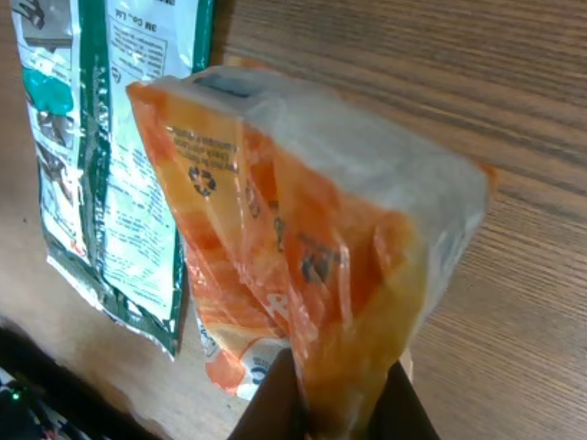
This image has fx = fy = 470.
- Guess how far the spot at (544, 30) is from the lens. A rough figure will do. Answer in a sentence.
- It's roughly 135 mm from the lens.
- Guess how far the spot at (227, 202) is from the lens. A rough figure will do. Answer in a sentence.
- It's roughly 85 mm from the lens.
- Guess how far the spot at (124, 364) is from the lens. A rough figure will do. Answer in a sentence.
- It's roughly 395 mm from the lens.
- Guess how far the spot at (376, 101) is from the lens. A rough figure will do. Answer in a sentence.
- It's roughly 177 mm from the lens.
- Guess how far the spot at (104, 258) is from the lens. A rough figure will do. Answer in a sentence.
- It's roughly 313 mm from the lens.
